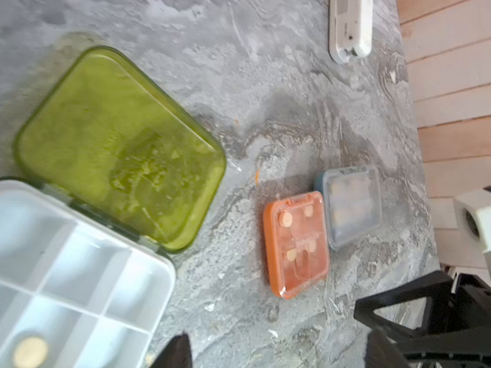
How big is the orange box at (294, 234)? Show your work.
Actual span ≈ 6.9 cm
Endpoints: (291, 197), (301, 291)
Apparent span = sqrt((301 - 291)^2 + (291 - 197)^2) = 95 px
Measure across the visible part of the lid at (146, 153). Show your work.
Actual span ≈ 10.0 cm
Endpoints: (46, 99), (216, 191)
Apparent span = sqrt((216 - 46)^2 + (191 - 99)^2) = 193 px
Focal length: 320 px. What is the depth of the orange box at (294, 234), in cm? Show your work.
Depth = focal length * actual span / apparent span = 320 * 6.9 / 95 = 23.2 cm
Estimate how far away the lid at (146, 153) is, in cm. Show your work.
Depth = focal length * actual span / apparent span = 320 * 10.0 / 193 = 16.6 cm
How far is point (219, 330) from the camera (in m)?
0.21
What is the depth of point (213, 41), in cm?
22.2
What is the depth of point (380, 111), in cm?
42.8
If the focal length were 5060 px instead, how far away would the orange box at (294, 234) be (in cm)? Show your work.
Depth = focal length * actual span / apparent span = 5060 * 6.9 / 95 = 367.5 cm
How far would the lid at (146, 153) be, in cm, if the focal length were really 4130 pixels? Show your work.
Depth = focal length * actual span / apparent span = 4130 * 10.0 / 193 = 214.0 cm
